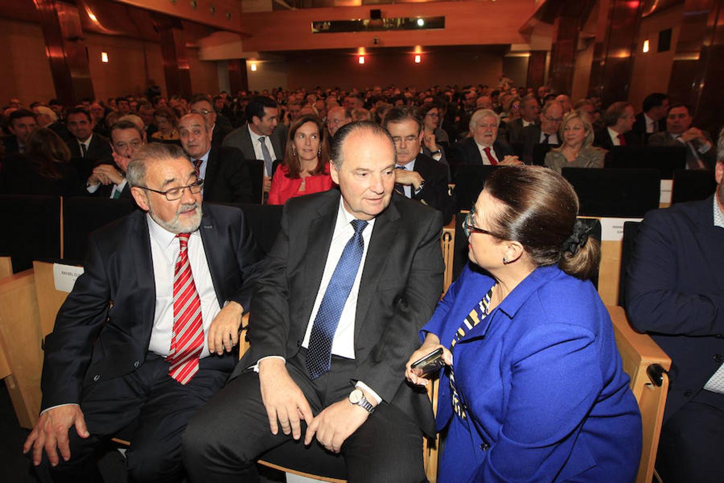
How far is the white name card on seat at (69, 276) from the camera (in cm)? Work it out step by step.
Edge pixels: (52, 272), (83, 272)
Real size: about 16.1 cm
Apparent size = 83 - 52 = 31 px
Focal length: about 400 px
Distance = focal length * real size / apparent size = 400 * 16.1 / 31 = 207.7 cm
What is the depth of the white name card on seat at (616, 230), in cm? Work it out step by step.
Edge pixels: (599, 219), (642, 219)
Real size: about 24.2 cm
Apparent size = 642 - 599 = 43 px
Distance = focal length * real size / apparent size = 400 * 24.2 / 43 = 225.1 cm
